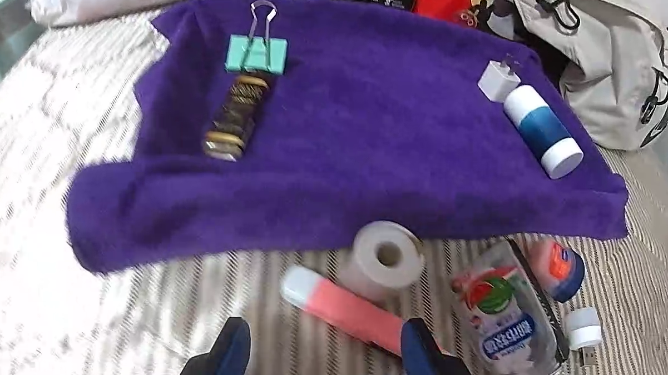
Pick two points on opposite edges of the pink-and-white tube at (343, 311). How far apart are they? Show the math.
Actual span ≈ 1.7 cm
Edges: (335, 328), (353, 293)
Span in the image = √((353 − 335)² + (328 − 293)²) = 39 px
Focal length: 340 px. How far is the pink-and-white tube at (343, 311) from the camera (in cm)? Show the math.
Depth = focal length × actual span ÷ span in the image = 340 × 1.7 ÷ 39 = 14.8 cm
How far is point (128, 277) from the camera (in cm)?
14.2
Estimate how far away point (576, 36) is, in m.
0.220
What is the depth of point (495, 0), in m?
0.274
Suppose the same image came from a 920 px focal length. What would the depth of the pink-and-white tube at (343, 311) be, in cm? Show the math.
Depth = focal length × actual span ÷ span in the image = 920 × 1.7 ÷ 39 = 40.1 cm
